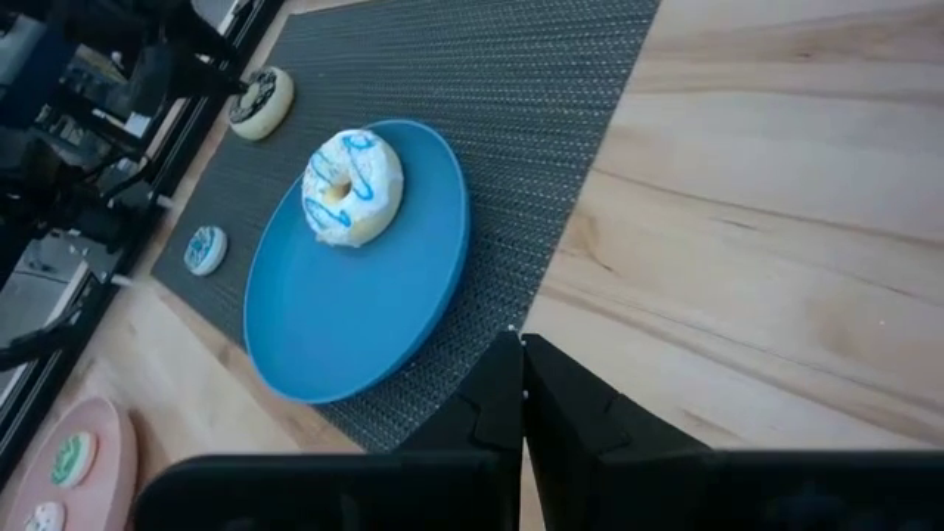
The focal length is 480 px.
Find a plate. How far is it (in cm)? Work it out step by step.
Position in the image: (345, 304)
Edge pixels: (279, 394), (436, 132)
Apparent size = √((436 - 279)² + (394 - 132)²) = 305 px
Physical size ≈ 19.3 cm
Distance from the camera = focal length · physical size / apparent size = 480 · 19.3 / 305 = 30.4 cm
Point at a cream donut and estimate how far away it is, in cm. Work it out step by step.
Position in the image: (351, 182)
Edge pixels: (345, 245), (359, 130)
Apparent size = √((359 - 345)² + (245 - 130)²) = 116 px
Physical size ≈ 8.0 cm
Distance from the camera = focal length · physical size / apparent size = 480 · 8.0 / 116 = 33.1 cm
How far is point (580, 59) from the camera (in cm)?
30.5
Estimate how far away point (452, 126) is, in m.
0.350
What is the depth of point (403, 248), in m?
0.323
